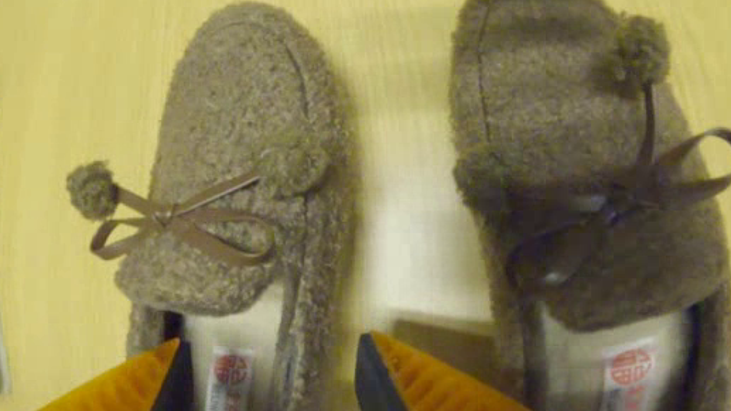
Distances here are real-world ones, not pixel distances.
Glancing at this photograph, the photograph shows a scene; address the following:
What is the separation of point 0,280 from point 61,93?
0.154 metres

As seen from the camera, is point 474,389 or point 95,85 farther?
point 95,85

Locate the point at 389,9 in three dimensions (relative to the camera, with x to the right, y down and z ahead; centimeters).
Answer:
(1.5, -10.7, 20.5)

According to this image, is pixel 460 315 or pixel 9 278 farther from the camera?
pixel 9 278

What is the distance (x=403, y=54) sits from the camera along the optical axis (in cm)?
20.0

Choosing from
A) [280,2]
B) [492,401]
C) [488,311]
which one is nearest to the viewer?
[492,401]

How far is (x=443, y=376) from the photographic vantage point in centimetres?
12.3

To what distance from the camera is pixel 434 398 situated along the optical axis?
0.111 m

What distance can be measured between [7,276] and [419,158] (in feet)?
0.885

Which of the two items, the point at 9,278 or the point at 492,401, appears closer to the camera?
the point at 492,401

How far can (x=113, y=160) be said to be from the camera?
8.99 inches

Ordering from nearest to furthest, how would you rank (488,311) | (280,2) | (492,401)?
(492,401)
(488,311)
(280,2)

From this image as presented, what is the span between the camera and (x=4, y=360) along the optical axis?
0.227 m

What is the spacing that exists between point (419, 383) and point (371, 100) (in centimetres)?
13.6

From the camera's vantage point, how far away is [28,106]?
25.5 centimetres

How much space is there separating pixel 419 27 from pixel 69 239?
0.757 ft

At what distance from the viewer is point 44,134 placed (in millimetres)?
246

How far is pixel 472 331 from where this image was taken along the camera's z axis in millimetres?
177

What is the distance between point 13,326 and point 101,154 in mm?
150

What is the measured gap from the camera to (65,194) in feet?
0.764

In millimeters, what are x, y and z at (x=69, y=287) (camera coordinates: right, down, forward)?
(-165, 58, 223)

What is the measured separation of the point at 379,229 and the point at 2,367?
0.277 m

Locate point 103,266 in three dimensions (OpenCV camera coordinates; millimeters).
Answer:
(-138, 40, 219)
